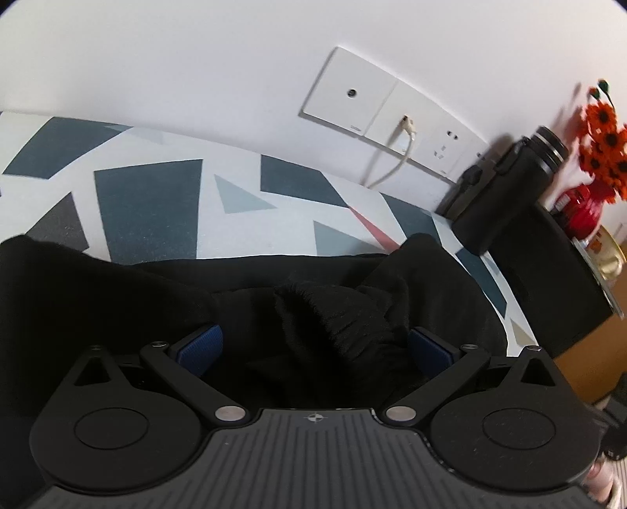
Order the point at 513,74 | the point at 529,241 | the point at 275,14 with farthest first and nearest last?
the point at 529,241 → the point at 513,74 → the point at 275,14

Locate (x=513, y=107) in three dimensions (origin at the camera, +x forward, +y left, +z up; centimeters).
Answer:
(34.5, -32.7, 24.6)

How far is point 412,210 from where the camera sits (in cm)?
42.7

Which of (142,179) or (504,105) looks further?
(504,105)

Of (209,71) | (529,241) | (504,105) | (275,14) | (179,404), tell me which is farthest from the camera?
(529,241)

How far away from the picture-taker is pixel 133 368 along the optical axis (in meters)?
0.08

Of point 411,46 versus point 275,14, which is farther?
point 411,46

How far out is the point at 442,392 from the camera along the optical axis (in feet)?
0.22

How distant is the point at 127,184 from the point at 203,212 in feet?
0.25

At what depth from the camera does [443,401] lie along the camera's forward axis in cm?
6.4

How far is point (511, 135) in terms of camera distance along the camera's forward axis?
38.8 centimetres

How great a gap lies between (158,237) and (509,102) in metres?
0.51

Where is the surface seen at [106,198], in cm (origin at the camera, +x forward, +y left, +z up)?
(18.5, 16.5, 4.7)

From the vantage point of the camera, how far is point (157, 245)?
185 millimetres

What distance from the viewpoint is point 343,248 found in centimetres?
28.3

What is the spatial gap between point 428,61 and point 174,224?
34.0 centimetres

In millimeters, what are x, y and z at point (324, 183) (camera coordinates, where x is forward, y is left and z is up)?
(353, -13, 92)

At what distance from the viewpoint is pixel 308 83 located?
28.6 centimetres

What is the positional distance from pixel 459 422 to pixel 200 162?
0.29m

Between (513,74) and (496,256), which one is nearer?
(513,74)

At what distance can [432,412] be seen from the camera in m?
0.06

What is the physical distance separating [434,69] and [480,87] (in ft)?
0.29

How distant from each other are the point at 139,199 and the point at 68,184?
0.07m
